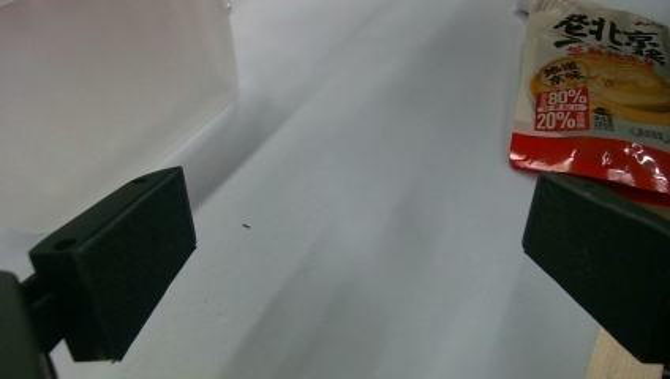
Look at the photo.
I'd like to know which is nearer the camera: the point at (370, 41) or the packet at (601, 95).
Should be the packet at (601, 95).
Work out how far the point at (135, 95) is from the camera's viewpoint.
It's 144 mm away.
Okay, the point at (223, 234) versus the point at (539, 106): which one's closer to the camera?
That would be the point at (223, 234).
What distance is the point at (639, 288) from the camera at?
The camera is 64 mm from the point at (639, 288).
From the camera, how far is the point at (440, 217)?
Roughly 161 mm.
